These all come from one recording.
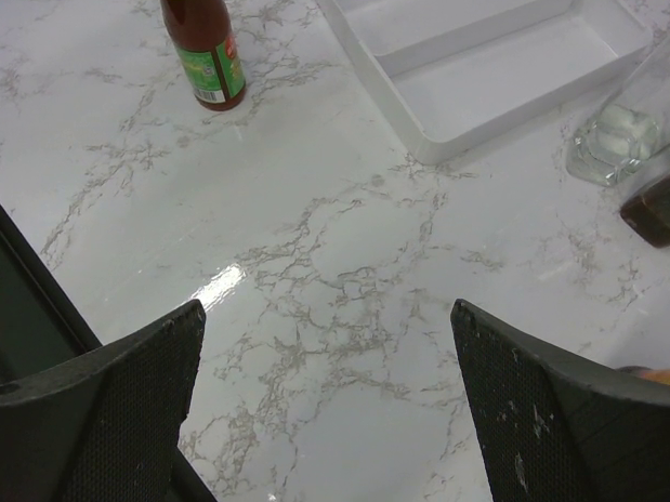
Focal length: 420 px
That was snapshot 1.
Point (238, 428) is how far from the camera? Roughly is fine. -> About 335mm.
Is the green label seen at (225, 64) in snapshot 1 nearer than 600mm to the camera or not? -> Yes
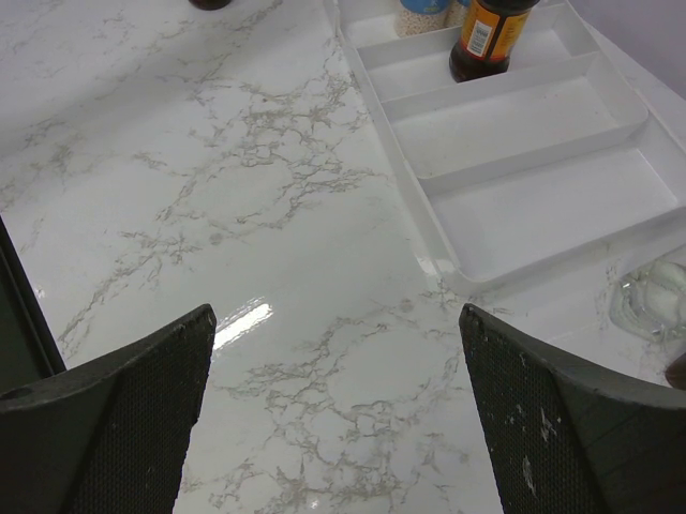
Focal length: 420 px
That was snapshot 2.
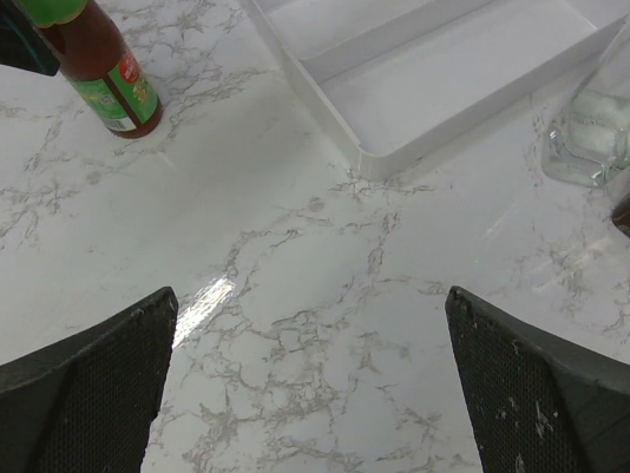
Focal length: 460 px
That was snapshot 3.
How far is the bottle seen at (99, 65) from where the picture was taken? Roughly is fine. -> Maybe 326mm.
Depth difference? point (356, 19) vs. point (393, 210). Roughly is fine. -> Approximately 62mm.
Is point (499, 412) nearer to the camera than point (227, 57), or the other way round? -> It looks like point (499, 412) is nearer.
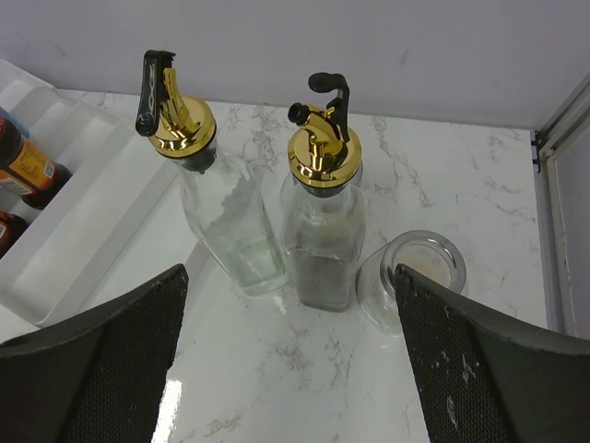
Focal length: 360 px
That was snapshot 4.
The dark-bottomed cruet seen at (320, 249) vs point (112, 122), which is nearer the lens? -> The nearer one is the dark-bottomed cruet seen at (320, 249).
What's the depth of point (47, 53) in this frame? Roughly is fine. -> That's 533mm.
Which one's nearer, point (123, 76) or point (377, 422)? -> It's point (377, 422).
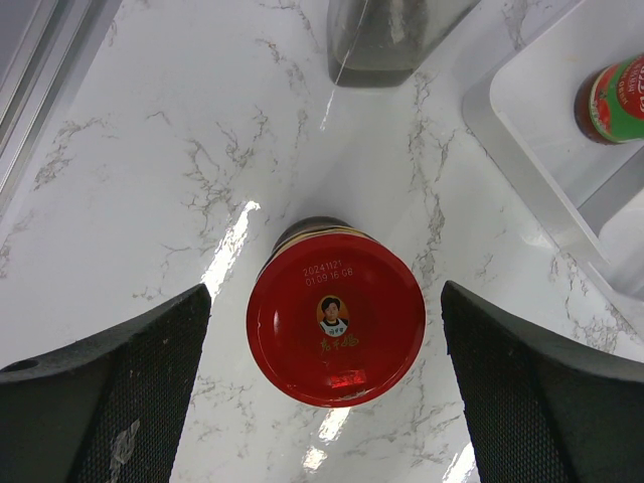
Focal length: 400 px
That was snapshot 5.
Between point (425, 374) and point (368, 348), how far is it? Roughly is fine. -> Roughly 169mm in a straight line.
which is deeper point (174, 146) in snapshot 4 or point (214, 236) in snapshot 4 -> I'd go with point (214, 236) in snapshot 4.
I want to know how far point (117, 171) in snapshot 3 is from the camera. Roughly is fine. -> 398mm.
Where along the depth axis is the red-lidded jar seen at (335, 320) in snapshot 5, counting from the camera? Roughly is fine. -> The red-lidded jar seen at (335, 320) in snapshot 5 sits about 141mm away.
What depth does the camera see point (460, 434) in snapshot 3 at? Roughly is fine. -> Approximately 314mm.
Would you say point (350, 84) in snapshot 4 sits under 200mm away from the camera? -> No
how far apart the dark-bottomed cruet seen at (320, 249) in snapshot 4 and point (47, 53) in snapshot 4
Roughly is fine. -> About 558mm, straight-line.
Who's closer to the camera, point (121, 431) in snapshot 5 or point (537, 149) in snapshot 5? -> Closer: point (121, 431) in snapshot 5
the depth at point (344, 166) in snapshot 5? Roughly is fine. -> Point (344, 166) in snapshot 5 sits about 270mm away.
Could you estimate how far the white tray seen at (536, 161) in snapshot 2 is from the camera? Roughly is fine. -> About 428mm.
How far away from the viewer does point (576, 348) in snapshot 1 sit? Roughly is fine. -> About 362mm.
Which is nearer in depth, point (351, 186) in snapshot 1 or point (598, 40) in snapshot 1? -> point (351, 186) in snapshot 1
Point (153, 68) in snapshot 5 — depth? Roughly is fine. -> Estimated at 254mm.
